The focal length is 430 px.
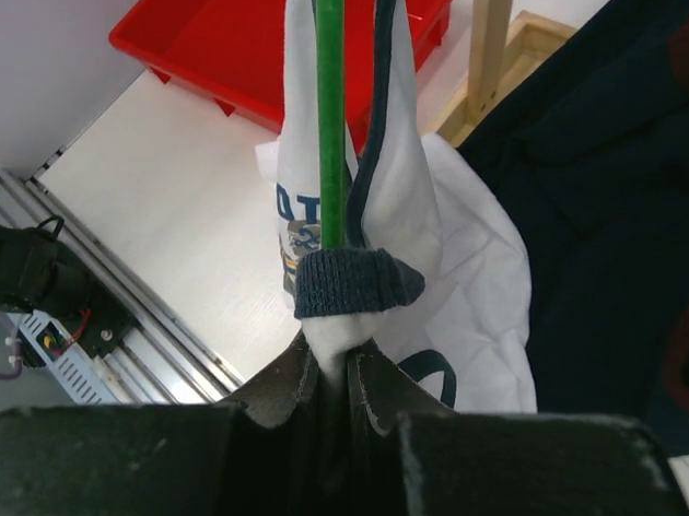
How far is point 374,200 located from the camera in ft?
0.46

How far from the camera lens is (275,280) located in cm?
51.9

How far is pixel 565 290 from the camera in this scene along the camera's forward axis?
33.7 centimetres

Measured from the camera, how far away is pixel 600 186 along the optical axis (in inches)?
13.07

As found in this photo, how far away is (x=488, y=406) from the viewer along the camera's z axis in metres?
0.37

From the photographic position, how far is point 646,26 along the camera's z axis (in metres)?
0.29

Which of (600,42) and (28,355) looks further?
(28,355)

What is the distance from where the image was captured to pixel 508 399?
35.7 cm

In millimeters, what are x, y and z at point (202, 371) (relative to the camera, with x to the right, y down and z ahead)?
(-166, 133, 500)

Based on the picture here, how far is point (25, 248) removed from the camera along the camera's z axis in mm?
450

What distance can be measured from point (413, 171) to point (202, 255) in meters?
0.46

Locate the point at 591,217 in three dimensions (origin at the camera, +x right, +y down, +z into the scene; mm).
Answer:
(202, -34, 348)

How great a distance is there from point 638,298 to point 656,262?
0.03 meters

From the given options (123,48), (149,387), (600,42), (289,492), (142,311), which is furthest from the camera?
(123,48)

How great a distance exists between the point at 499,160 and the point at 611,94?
4.53 inches

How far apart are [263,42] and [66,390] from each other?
0.56 m

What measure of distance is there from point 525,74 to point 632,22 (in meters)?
0.26

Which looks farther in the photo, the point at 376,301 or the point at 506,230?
the point at 506,230

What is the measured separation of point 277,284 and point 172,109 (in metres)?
0.35

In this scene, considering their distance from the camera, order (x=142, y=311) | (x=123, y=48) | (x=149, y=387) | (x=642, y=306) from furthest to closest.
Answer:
1. (x=123, y=48)
2. (x=142, y=311)
3. (x=149, y=387)
4. (x=642, y=306)

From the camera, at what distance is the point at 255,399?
7.6cm

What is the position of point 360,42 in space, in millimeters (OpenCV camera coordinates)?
(23, -313, 619)

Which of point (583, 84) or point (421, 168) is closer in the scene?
point (421, 168)
